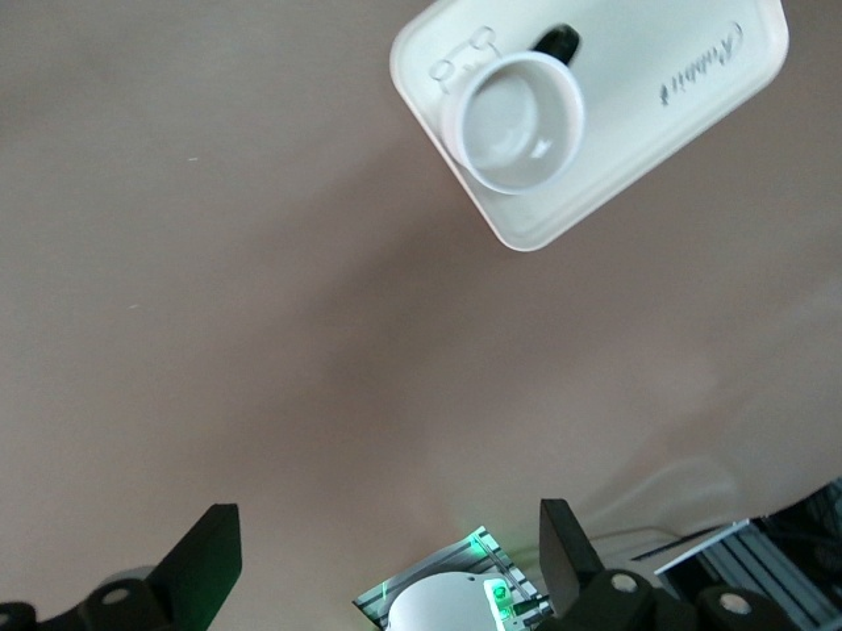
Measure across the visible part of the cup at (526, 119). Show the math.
Real size ≈ 9.9 cm
Opposite edges: (454, 157), (580, 91)
Size in the image = √((580 - 454)² + (157 - 91)²) = 142 px
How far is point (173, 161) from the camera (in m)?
0.409
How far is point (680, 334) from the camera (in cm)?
56.4
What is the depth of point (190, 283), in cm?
45.0
